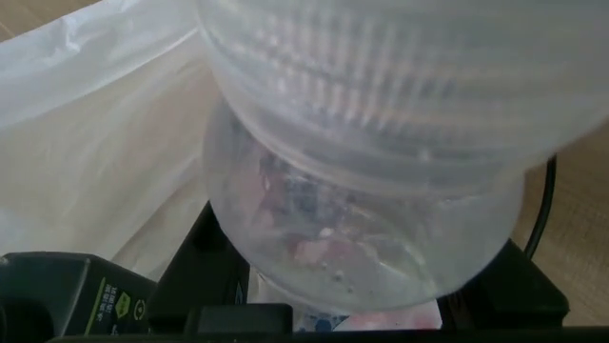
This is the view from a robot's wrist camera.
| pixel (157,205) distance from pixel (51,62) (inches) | 4 |
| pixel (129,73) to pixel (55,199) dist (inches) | 3 |
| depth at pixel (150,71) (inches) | 7 |
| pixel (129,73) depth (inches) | 7 |
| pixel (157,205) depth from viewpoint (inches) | 8 |
